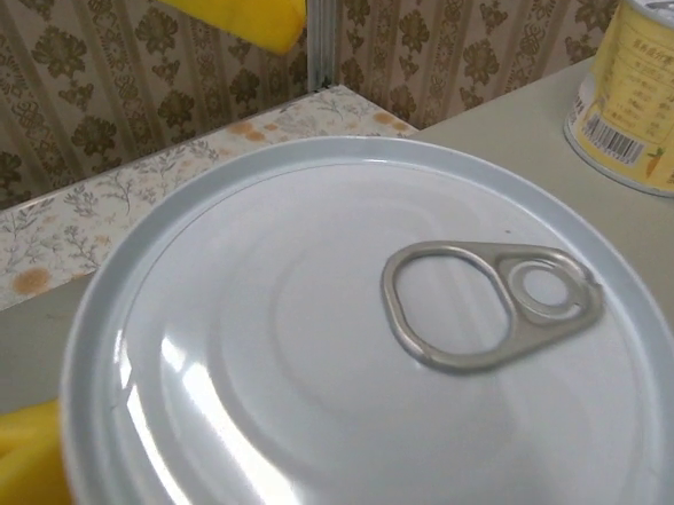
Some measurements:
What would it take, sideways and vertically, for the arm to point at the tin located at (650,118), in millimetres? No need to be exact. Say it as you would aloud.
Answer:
One hundred six millimetres right / thirty-nine millimetres up.
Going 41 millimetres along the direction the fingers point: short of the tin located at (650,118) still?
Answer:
Yes.
